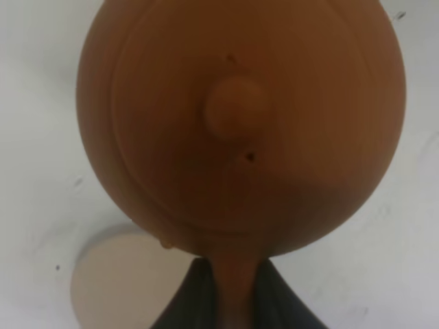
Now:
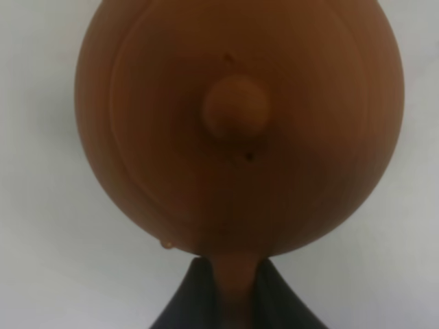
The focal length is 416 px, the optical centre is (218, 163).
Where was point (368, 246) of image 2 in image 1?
out of view
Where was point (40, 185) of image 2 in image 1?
out of view
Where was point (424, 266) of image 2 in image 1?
out of view
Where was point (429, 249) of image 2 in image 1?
out of view
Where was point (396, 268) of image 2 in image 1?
out of view
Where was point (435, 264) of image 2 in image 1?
out of view
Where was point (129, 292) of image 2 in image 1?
out of view
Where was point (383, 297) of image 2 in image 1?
out of view
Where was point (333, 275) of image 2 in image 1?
out of view
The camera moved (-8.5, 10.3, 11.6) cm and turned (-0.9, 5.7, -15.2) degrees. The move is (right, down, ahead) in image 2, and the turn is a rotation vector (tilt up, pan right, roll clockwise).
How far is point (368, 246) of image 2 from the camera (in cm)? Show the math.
In image 1: out of view, so can't triangulate
Depth by eye ≈ 22.2 cm
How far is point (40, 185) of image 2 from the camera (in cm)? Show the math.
In image 1: out of view, so can't triangulate
Depth by eye ≈ 25.9 cm
